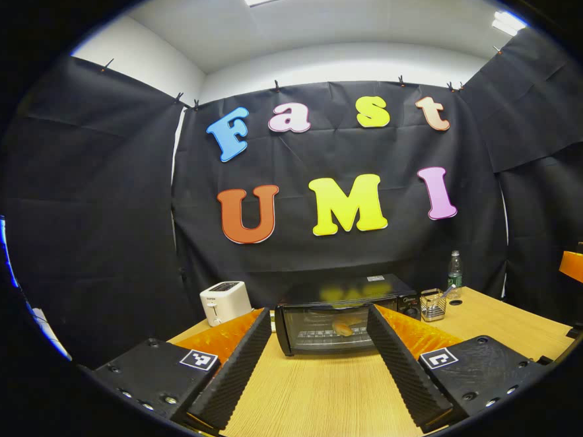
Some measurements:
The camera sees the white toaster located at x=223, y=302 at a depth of 637 mm.
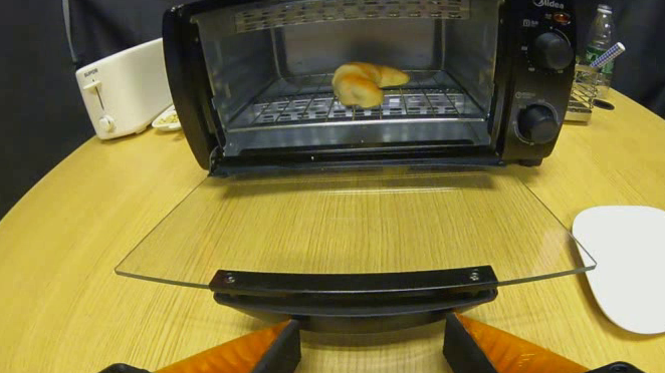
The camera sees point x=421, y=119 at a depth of 296 mm.
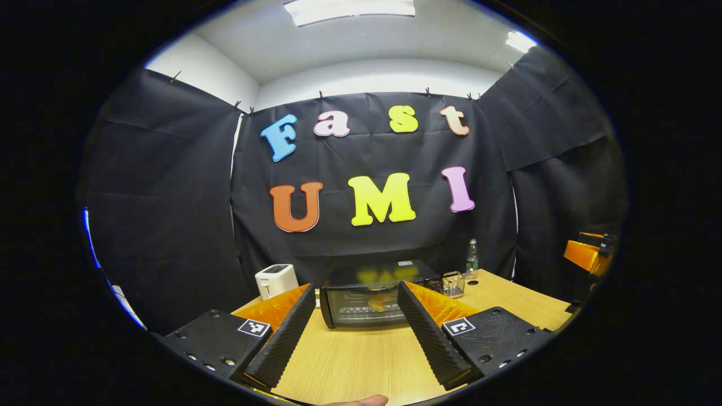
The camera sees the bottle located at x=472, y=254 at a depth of 649 mm.
